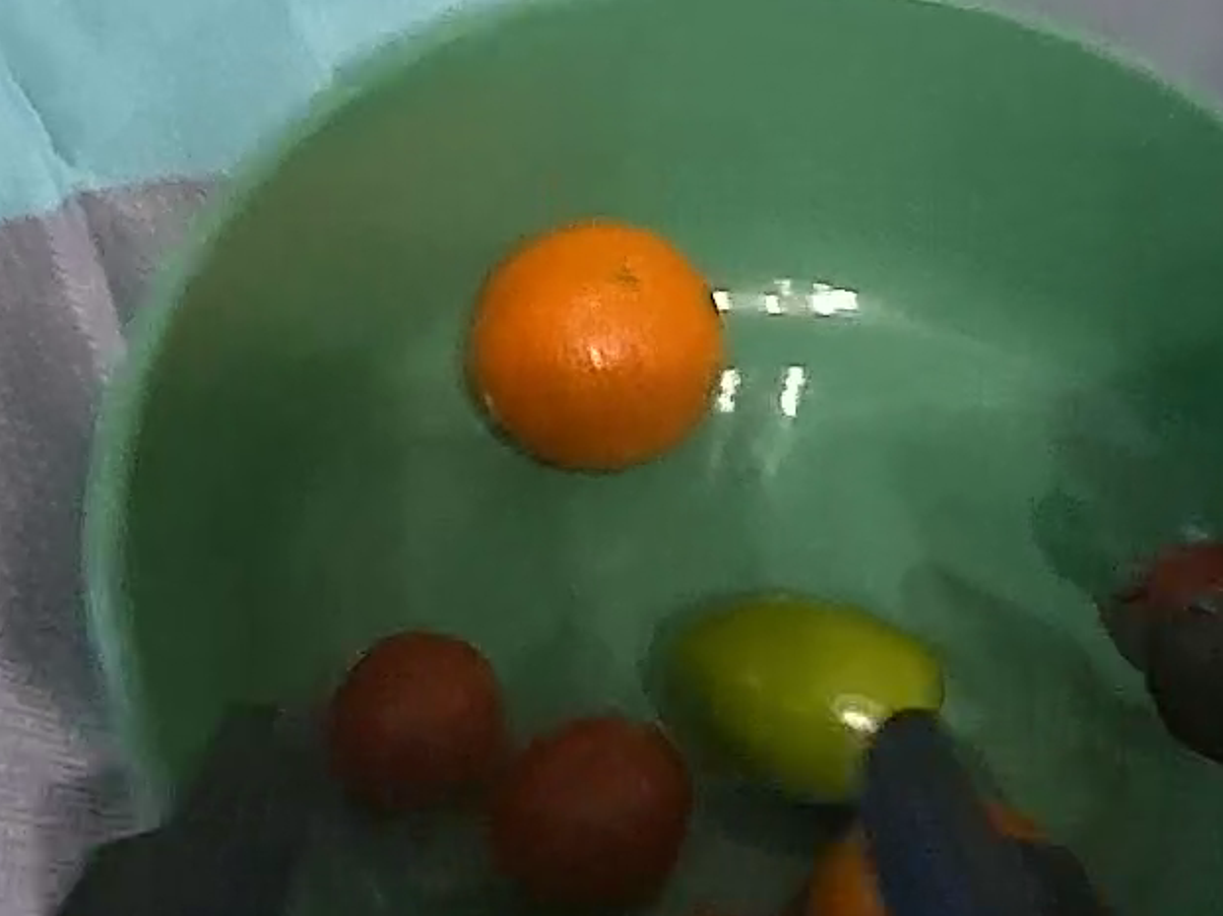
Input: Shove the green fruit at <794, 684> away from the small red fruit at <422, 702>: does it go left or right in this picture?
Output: right
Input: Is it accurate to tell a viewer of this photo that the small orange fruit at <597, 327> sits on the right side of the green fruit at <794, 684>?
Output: no
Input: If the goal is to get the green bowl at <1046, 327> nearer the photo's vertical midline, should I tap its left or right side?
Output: right
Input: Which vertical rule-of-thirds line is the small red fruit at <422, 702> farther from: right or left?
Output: right
